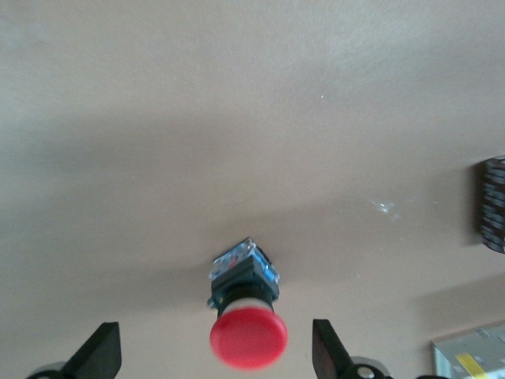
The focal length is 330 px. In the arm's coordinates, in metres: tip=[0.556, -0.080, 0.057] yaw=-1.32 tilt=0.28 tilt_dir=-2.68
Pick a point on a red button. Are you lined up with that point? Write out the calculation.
Red button: pixel (248, 336)
Going straight down, the gripper lands at: (218, 328)
Gap right in the image ≈ 0.014 m
Gap up in the image ≈ -0.001 m
Image right, in the arm's axes = (cos(yaw), sin(yaw)) = (cos(-1.32), sin(-1.32)) = (0.248, -0.969)
Image up, in the arm's axes = (-sin(yaw), cos(yaw)) = (0.969, 0.248)
Move = gap right * image right + gap up * image up = 0.014 * (0.248, -0.969) + (-0.001) * (0.969, 0.248) = (0.003, -0.014) m
Target = tip + move = (0.556, -0.080) + (0.003, -0.014) = (0.559, -0.094) m
Distance to move = sqrt(0.003^2 + (-0.014)^2) = 0.014 m
Lined up (within 0.02 m)? 0.014 < 0.02, so yes
